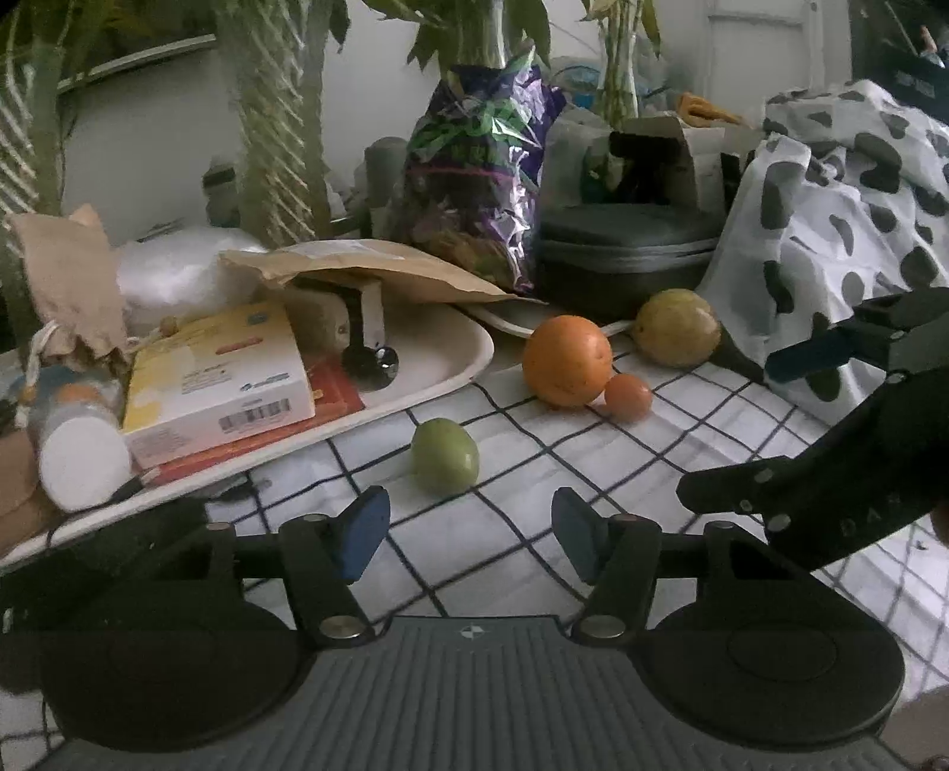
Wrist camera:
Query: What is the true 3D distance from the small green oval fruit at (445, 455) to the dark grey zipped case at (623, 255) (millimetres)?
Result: 193 mm or so.
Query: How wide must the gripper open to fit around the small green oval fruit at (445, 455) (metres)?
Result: Something like 0.03 m.
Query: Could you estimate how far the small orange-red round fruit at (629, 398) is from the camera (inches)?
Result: The camera is 9 in from the small orange-red round fruit at (629, 398).
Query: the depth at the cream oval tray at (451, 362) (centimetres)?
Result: Estimated at 28 cm.
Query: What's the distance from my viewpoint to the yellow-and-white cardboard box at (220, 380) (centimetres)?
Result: Approximately 21 cm.
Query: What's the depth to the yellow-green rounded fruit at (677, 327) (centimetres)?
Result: About 27 cm from the camera.
